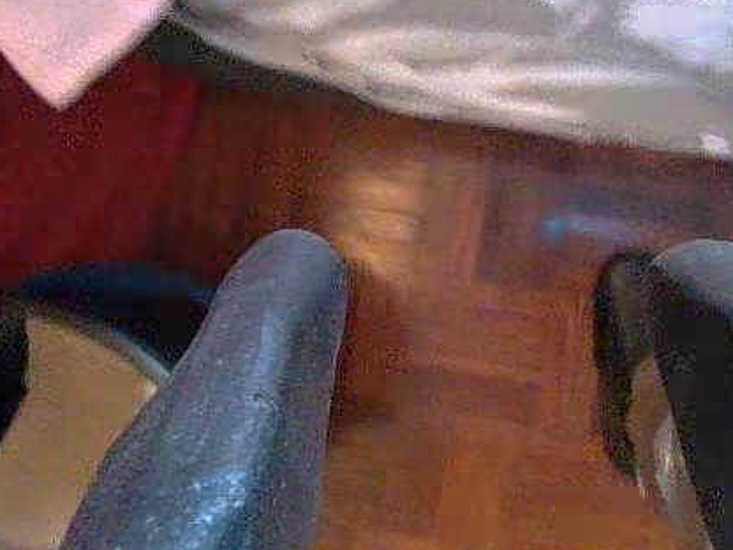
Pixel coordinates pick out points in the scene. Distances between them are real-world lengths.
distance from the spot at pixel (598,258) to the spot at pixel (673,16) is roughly 39.4 cm
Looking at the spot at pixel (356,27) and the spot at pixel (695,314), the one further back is the spot at pixel (356,27).
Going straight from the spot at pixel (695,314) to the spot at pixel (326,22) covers 23.2 cm.
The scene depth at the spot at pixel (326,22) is 28.2 cm.
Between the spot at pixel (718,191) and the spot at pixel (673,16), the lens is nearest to the spot at pixel (673,16).
